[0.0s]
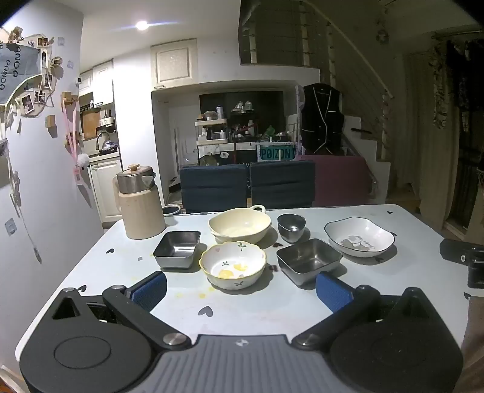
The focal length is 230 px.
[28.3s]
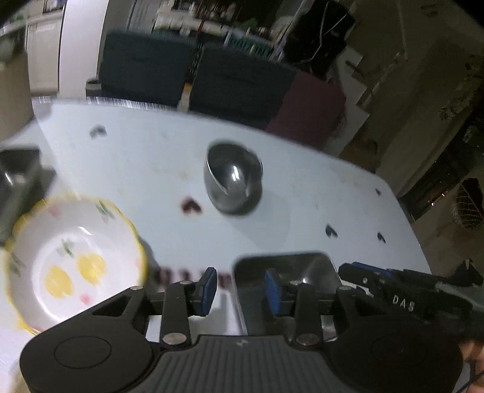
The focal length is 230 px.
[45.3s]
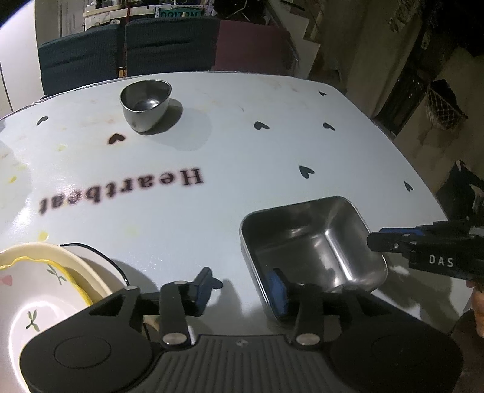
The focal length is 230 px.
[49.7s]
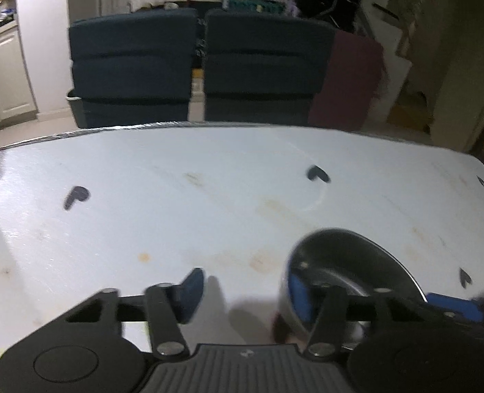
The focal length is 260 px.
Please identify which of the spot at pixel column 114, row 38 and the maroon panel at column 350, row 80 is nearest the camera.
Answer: The spot at pixel column 114, row 38
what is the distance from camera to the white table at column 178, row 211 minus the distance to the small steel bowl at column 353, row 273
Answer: 0.04 m
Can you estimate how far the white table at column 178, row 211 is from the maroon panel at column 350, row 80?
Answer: 1.80 m
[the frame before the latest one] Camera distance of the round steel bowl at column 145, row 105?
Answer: 0.32 m
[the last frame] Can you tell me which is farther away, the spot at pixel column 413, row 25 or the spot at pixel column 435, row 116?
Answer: The spot at pixel column 435, row 116
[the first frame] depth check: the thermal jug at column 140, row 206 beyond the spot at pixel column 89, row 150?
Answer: No
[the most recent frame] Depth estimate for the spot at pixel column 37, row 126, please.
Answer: 1.52 m
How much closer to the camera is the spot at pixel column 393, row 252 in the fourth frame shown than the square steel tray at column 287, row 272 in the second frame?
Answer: 0.05 m
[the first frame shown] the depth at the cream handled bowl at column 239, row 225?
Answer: 0.75 m
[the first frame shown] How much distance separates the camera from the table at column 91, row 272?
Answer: 0.53 m
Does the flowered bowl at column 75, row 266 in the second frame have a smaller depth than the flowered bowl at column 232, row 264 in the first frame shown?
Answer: Yes
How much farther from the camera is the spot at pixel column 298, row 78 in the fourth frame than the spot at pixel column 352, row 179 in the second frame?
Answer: 0.18 m
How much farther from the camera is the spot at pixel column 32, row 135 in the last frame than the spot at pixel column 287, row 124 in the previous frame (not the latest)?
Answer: 1.07 m
